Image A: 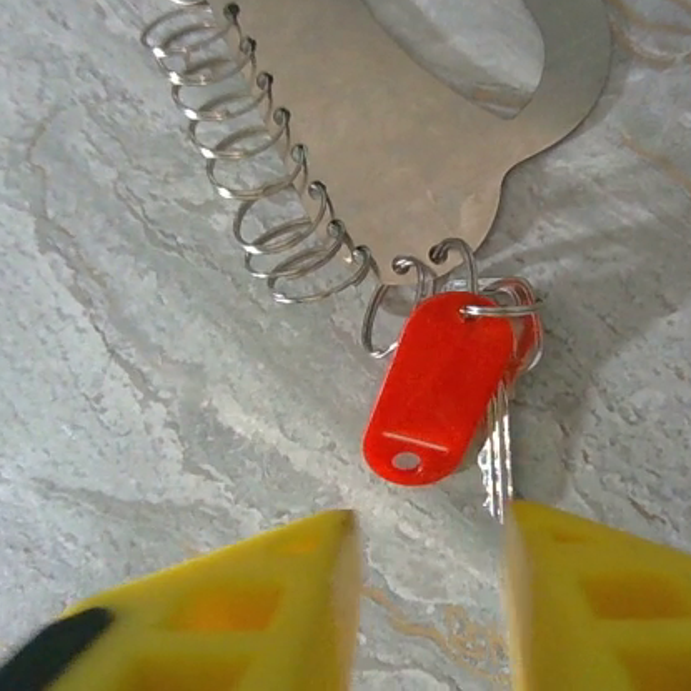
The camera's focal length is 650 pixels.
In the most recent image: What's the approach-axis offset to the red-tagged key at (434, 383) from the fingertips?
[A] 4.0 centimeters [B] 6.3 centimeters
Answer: A
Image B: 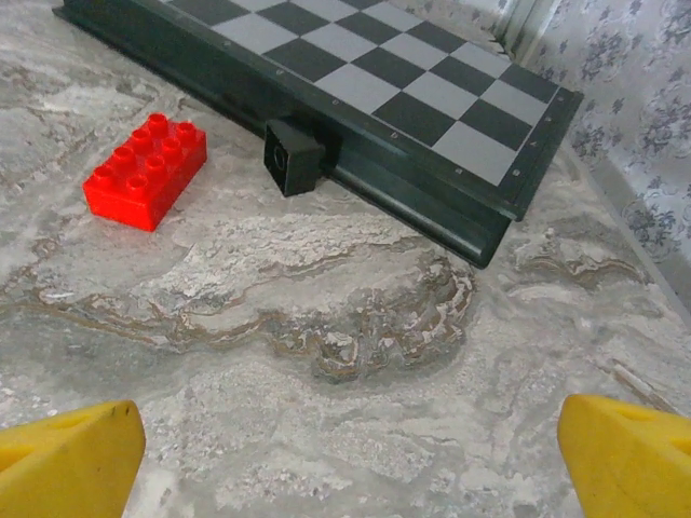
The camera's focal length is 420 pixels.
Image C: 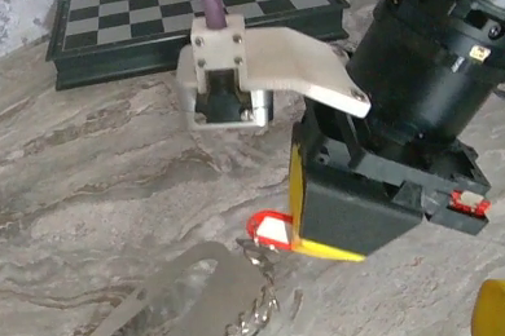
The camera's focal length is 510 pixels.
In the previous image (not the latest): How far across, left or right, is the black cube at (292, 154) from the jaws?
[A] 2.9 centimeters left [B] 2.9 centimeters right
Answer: A
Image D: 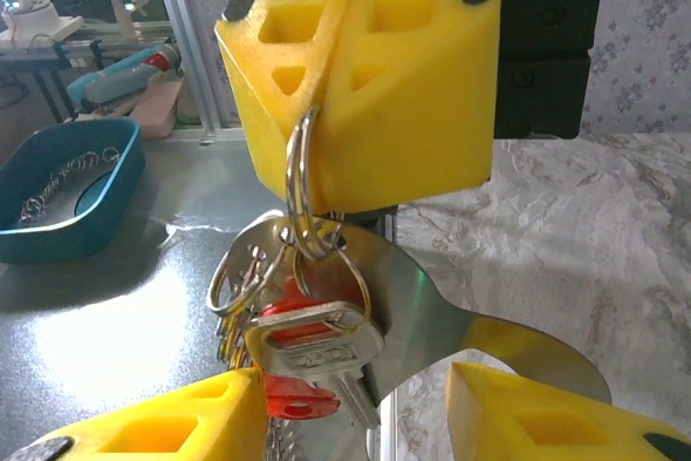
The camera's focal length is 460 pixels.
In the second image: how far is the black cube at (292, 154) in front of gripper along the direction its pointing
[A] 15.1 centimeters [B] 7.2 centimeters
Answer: A
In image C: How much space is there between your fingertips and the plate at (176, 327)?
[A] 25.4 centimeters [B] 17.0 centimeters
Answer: A
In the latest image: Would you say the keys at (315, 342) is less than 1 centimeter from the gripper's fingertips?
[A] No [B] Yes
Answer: A
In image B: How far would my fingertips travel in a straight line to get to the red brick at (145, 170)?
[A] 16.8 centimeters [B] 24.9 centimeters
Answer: A
